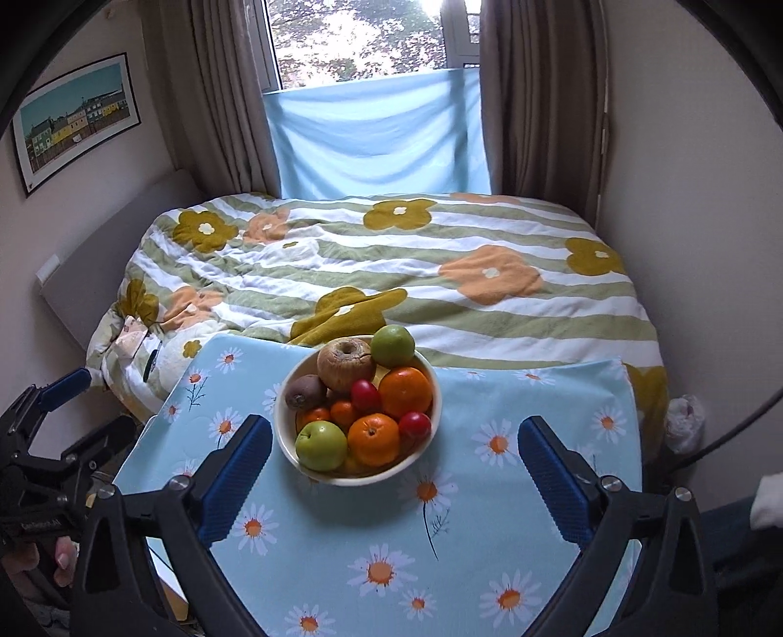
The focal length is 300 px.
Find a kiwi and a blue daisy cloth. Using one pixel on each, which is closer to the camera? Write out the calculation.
Kiwi: at (306, 392), depth ≈ 33.0 cm
Blue daisy cloth: at (455, 545), depth ≈ 24.5 cm
Compare the depths: 24.5 < 33.0
Closer: blue daisy cloth
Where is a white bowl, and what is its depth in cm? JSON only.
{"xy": [284, 416], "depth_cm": 34.3}
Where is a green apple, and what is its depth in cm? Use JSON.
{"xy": [322, 443], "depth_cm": 28.0}
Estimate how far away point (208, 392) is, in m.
0.414
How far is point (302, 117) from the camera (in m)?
1.212
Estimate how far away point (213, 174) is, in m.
1.277
